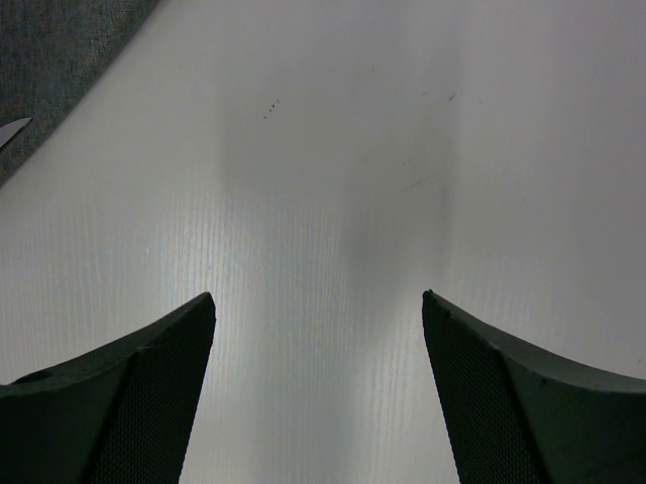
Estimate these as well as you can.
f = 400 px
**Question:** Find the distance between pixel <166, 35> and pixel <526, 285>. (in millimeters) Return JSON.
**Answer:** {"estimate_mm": 266}

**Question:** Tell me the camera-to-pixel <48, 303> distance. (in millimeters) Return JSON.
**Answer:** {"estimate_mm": 266}

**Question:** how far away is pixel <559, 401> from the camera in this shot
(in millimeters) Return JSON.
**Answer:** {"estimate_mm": 63}

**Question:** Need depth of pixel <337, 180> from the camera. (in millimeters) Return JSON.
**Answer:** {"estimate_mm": 239}

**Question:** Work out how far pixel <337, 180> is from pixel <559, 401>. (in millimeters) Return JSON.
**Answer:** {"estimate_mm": 189}

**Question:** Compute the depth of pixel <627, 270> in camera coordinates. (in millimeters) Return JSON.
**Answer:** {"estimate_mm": 229}

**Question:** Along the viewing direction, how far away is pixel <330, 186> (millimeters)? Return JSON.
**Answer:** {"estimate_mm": 239}

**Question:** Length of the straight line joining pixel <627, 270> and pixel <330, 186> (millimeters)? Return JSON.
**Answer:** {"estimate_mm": 182}

